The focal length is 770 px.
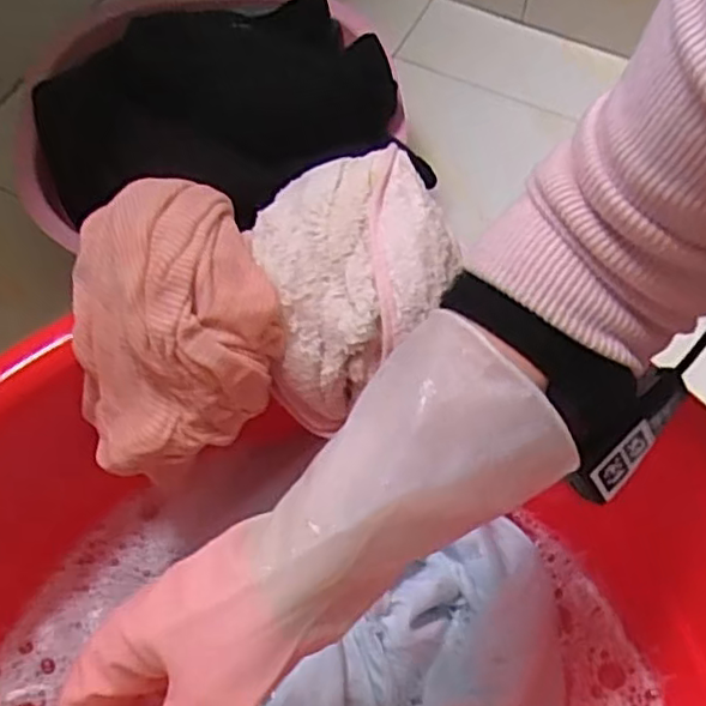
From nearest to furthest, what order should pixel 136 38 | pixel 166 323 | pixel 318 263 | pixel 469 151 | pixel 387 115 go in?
1. pixel 166 323
2. pixel 318 263
3. pixel 136 38
4. pixel 387 115
5. pixel 469 151

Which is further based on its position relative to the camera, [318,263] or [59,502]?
[59,502]

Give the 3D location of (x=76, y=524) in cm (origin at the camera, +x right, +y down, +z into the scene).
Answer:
(-18.7, 11.5, 51.9)

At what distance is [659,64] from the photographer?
263 millimetres

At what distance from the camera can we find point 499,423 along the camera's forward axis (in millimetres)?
310

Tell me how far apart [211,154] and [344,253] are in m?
0.206

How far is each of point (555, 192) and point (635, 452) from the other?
0.135 m

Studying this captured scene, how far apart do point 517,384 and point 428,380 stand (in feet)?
0.119

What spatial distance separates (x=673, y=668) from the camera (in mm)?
469

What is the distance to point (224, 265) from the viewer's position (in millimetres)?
408

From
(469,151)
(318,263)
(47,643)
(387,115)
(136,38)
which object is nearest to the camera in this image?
(318,263)

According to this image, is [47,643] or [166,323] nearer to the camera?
[166,323]

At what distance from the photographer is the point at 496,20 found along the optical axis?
0.873 metres

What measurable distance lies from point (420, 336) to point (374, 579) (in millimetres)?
105

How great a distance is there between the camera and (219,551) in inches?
12.40

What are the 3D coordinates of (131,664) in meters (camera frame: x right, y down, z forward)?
(-0.087, 0.123, 0.305)

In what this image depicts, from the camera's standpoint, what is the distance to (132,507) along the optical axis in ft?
1.751

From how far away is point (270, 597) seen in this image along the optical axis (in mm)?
296

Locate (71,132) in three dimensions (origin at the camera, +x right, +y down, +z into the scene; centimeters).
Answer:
(-22.0, -17.2, 59.2)

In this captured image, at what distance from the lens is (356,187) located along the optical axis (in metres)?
0.458

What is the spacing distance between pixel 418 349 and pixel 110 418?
0.200 meters

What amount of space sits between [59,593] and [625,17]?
2.878 ft

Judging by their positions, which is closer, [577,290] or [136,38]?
[577,290]
